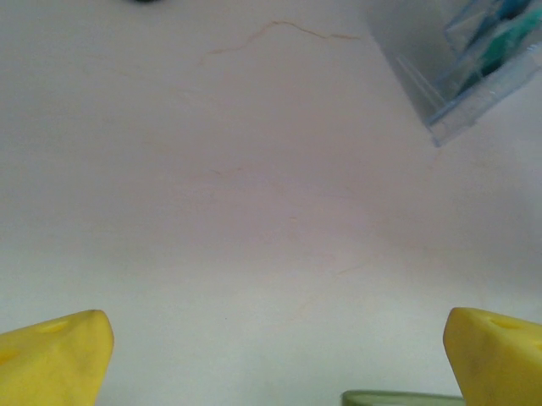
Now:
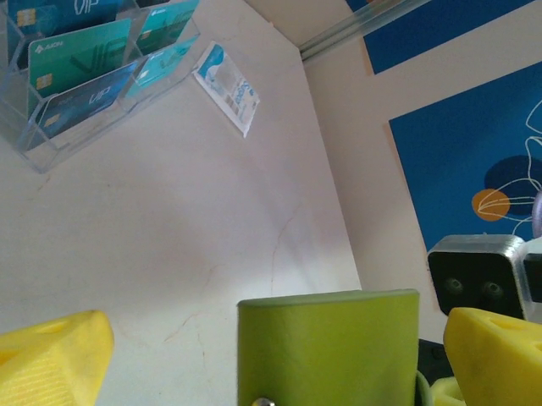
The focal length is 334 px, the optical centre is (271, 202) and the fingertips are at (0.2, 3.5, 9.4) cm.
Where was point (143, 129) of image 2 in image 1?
[507, 114]
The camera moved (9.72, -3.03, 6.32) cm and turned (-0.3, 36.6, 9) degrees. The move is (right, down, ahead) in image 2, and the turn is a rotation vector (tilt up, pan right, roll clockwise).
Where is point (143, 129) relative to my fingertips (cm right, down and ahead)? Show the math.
Match in image 1: (507, 114)
Lens distortion: small
With the camera's turn undone = (507, 114) rotated by (0.3, -36.6, -9) degrees = (251, 113)
Shift in x = 251 - 143 = 108 px
Pixels from centre = 251 - 271 = -20 px
Depth = (focal length * move right - pixels from centre * move ahead) / shift = (334 * 9.72 - (-20) * 6.32) / 108 = (3246.48 - (-126.4)) / 108 = 3372.88 / 108 = 31.2 cm
Right of the camera = (x - centre x) * depth / focal length = (143 - 271) * 31.2 / 334 = -12.0 cm
Down from the camera = (y - centre y) * depth / focal length = (129 - 202) * 31.2 / 334 = -6.8 cm
Offset = (right, down, depth) - fingertips = (-12.0, -6.8, 31.2) - (0.2, 3.5, 9.4) = (-12.2, -10.3, 21.8) cm
Is that point where the fingertips would close? no
